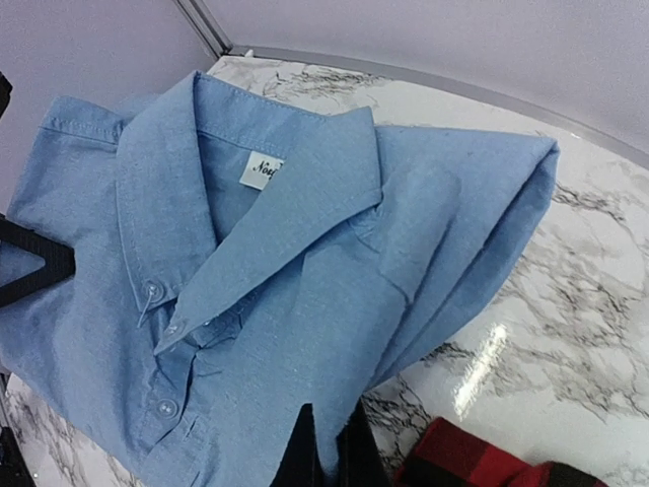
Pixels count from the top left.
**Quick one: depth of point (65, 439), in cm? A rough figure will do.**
about 31 cm

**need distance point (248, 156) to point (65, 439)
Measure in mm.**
about 425 mm

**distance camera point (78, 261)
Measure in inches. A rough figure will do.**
about 6 in

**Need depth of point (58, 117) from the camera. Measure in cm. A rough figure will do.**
about 14 cm

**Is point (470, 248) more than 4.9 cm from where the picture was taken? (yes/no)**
yes

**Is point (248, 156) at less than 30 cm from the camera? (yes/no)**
yes

